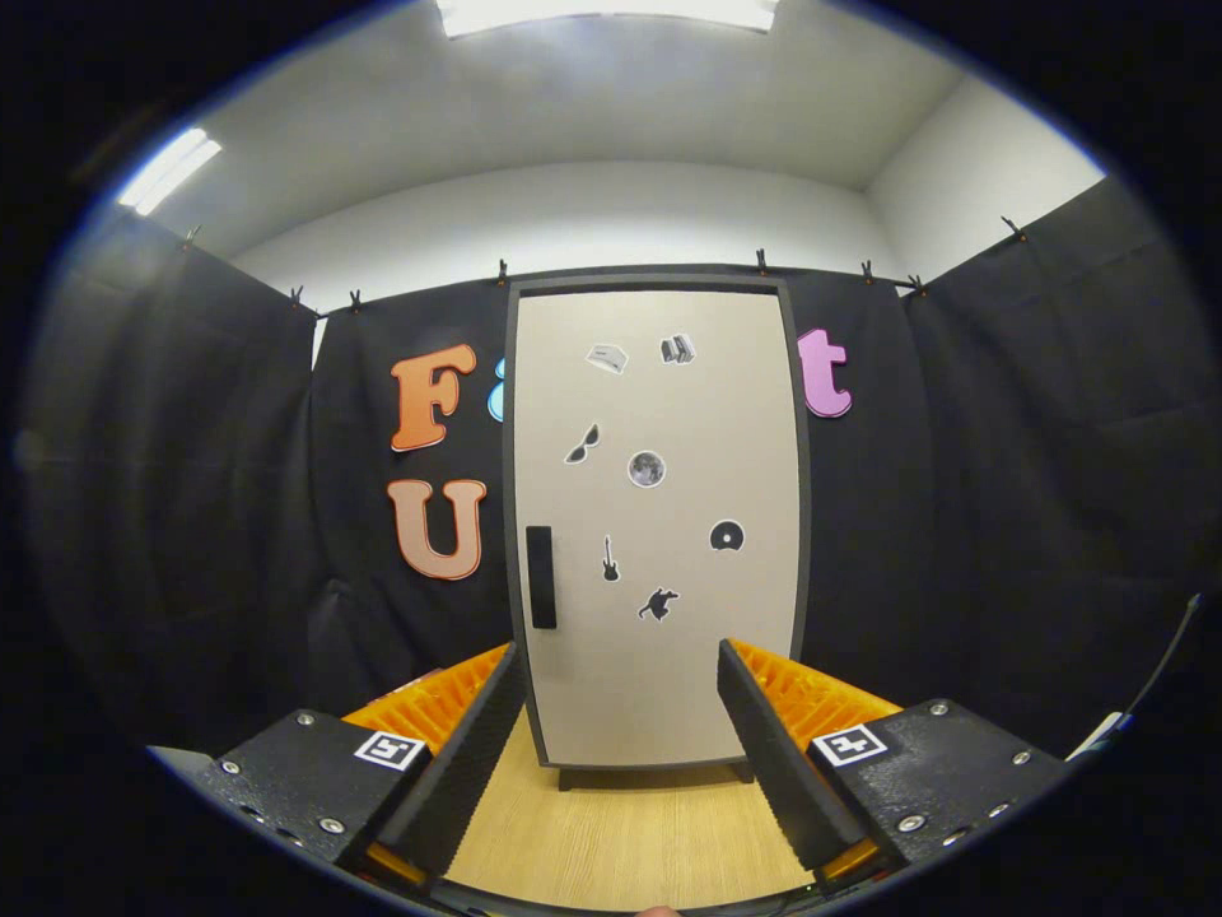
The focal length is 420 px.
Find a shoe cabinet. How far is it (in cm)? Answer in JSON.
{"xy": [658, 522], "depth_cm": 47.1}
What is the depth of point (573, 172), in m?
1.167
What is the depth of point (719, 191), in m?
1.182
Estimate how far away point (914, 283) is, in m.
1.008
